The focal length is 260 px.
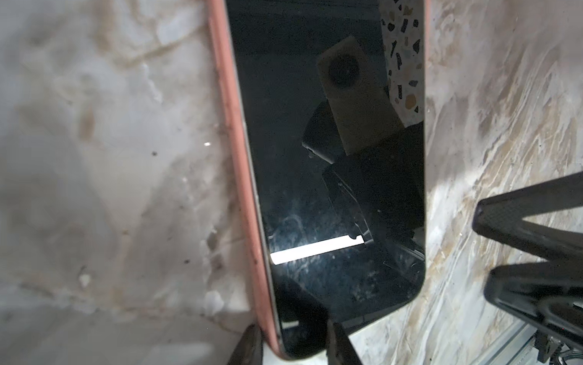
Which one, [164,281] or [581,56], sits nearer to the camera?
[164,281]

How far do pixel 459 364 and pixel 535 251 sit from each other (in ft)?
0.459

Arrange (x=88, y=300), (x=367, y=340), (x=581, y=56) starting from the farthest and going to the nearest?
(x=581, y=56)
(x=367, y=340)
(x=88, y=300)

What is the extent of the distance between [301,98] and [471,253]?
162mm

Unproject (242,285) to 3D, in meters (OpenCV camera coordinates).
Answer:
(-0.017, 0.034, 0.089)

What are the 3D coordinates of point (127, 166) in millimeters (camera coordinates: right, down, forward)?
(-43, -4, 68)

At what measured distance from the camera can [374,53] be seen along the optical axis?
91mm

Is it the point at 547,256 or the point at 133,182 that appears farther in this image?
the point at 547,256

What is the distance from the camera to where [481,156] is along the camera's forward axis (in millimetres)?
157

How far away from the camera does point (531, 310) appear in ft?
0.265

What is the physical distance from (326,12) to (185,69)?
46 mm

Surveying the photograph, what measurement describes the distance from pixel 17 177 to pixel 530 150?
27.3cm

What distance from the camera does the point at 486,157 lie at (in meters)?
0.159

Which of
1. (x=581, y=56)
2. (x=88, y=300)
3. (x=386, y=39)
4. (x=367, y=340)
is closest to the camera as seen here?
(x=88, y=300)

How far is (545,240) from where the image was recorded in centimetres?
9.8

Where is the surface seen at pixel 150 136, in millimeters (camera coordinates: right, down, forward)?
(-37, -11, 70)

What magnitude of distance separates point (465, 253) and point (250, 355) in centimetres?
15.6

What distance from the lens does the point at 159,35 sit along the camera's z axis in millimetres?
68

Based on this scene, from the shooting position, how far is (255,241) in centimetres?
8.0

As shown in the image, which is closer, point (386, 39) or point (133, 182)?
point (133, 182)

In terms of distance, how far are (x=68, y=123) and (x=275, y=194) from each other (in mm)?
53

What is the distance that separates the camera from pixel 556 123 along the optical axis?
207mm

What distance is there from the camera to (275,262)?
0.082m
